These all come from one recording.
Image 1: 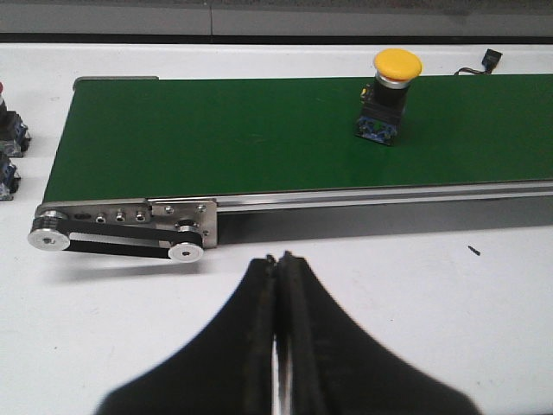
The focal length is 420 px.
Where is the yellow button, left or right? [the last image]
Right

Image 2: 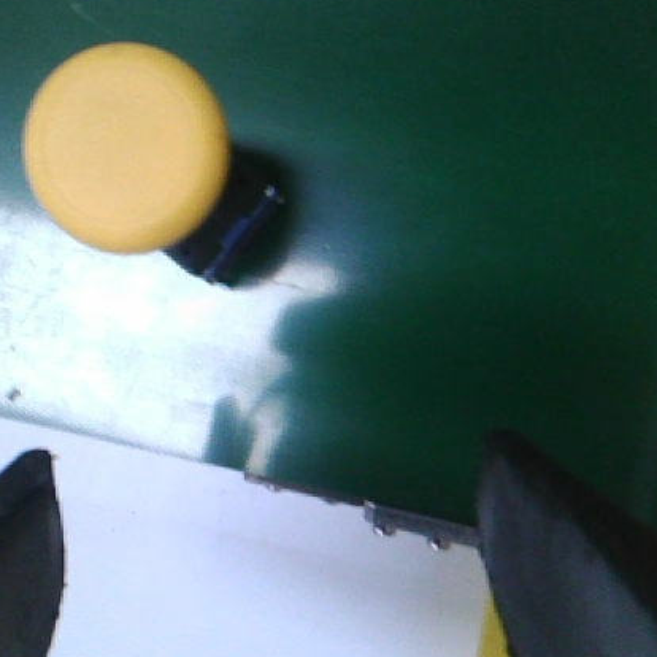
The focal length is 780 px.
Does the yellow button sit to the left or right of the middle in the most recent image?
Left

